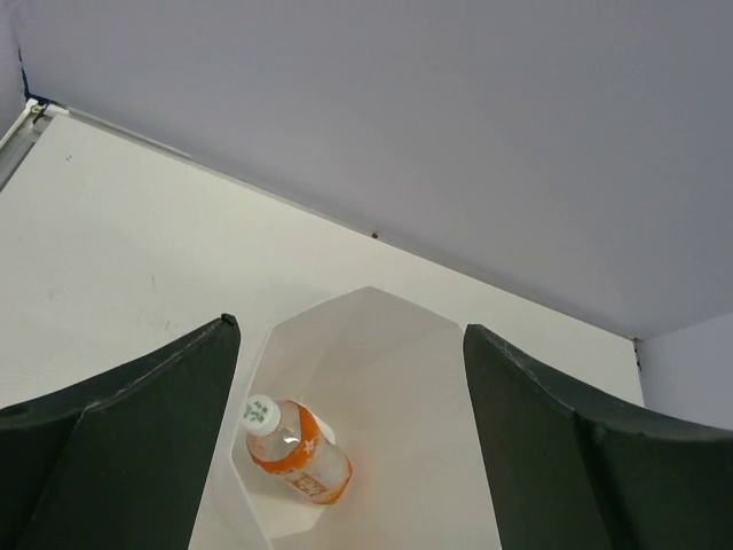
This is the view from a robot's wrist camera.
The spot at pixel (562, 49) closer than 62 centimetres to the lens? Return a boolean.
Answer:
true
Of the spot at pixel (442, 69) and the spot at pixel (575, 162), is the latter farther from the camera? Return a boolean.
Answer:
true
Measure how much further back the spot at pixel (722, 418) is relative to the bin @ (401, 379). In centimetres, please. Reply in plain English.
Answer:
By about 36 centimetres.
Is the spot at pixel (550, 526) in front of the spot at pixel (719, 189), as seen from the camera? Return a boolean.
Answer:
true
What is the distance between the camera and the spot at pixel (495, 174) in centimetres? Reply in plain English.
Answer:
It's about 62 centimetres away.
